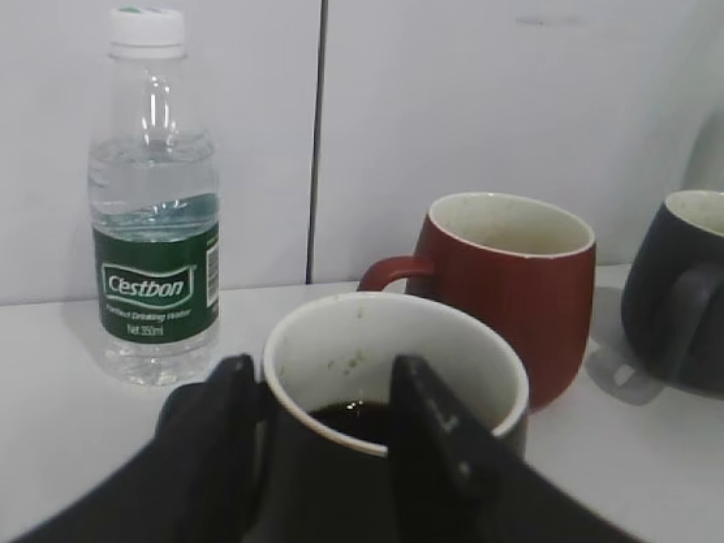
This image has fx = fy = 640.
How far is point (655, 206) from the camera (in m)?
0.463
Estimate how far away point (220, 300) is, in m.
0.394
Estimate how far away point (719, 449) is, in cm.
29.1
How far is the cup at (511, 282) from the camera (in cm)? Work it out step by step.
True span ≈ 9.2 cm
Endpoints: (423, 222), (588, 335)
Span in pixels = √((588 − 423)² + (335 − 222)²) = 200 px
Depth = focal length × true span / span in pixels = 640 × 9.2 / 200 = 29.4 cm
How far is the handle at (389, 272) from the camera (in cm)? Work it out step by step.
True span ≈ 3.3 cm
Endpoints: (361, 279), (431, 262)
Span in pixels = √((431 − 361)² + (279 − 262)²) = 72 px
Depth = focal length × true span / span in pixels = 640 × 3.3 / 72 = 29.3 cm
